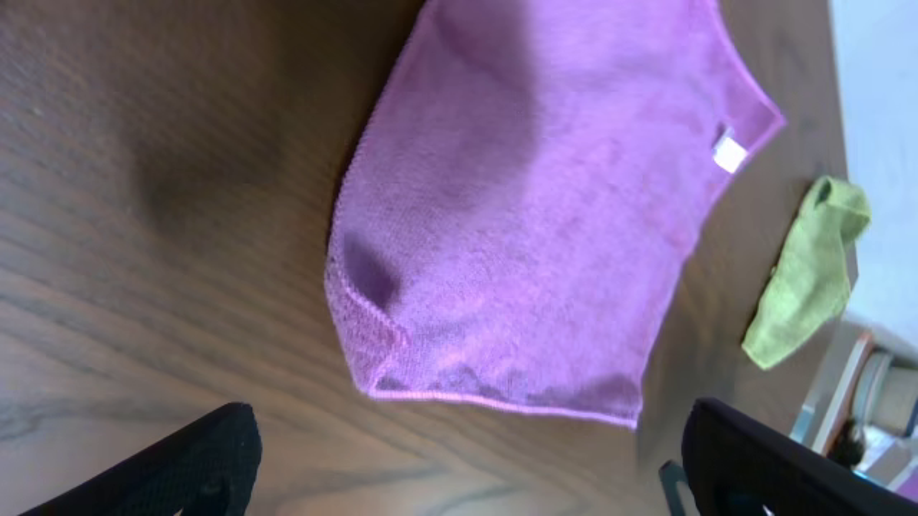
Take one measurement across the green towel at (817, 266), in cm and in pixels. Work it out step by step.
Actual size ≈ 23.3 cm
Endpoints: (777, 363), (852, 185)
Size in pixels = sqrt((852 - 777)^2 + (363 - 185)^2) = 193 px
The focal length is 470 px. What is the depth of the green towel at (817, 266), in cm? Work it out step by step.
Depth = focal length * actual size / size in pixels = 470 * 23.3 / 193 = 56.7 cm
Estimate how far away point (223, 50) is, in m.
0.15
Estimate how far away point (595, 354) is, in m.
0.33
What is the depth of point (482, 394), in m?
0.26
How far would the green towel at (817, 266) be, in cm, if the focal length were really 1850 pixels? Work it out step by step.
Depth = focal length * actual size / size in pixels = 1850 * 23.3 / 193 = 223.3 cm
